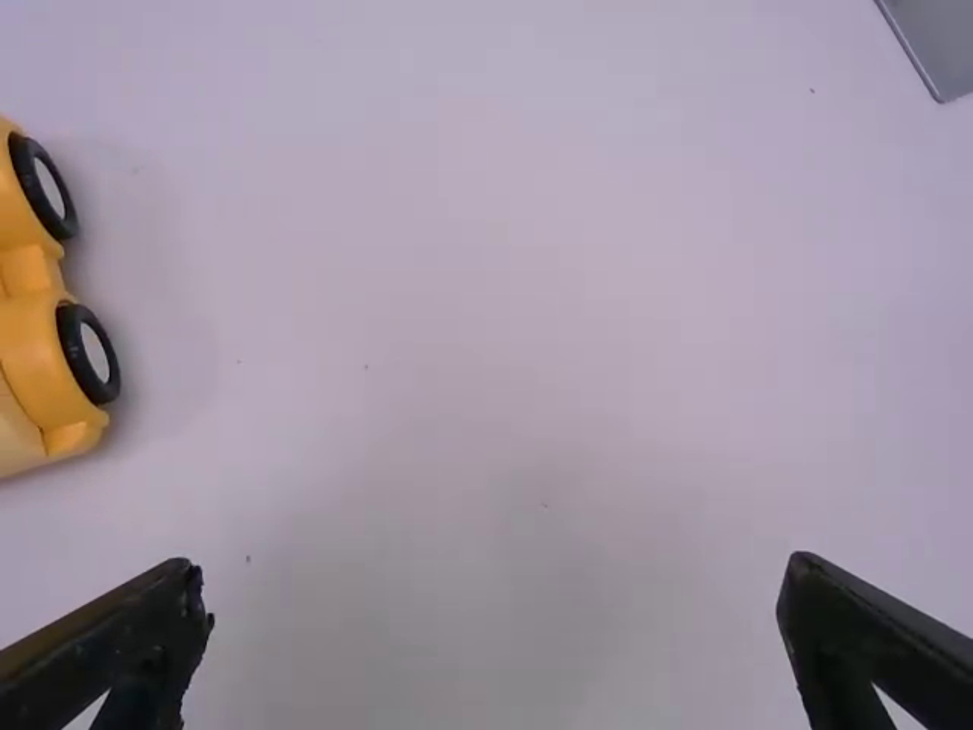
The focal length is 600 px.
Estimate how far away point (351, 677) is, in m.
0.161
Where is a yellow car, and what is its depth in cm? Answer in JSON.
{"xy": [58, 364], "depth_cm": 13.3}
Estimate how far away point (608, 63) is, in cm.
22.5
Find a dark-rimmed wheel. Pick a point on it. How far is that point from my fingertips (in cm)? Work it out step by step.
Where the fingertips would meet: pixel (492, 590), depth ≈ 9.5 cm
Dark-rimmed wheel: pixel (88, 353), depth ≈ 14.1 cm
Forward = object depth - fingertip depth = 14.1 - 9.5 = 4.6 cm
Right of the fingertips ≈ -9.6 cm
Down from the fingertips ≈ -3.9 cm
Distance = sqrt(forward^2 + right^2 + down^2) = sqrt(4.6^2 + (-9.6)^2 + (-3.9)^2) = 11.3 cm
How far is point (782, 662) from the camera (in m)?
0.189
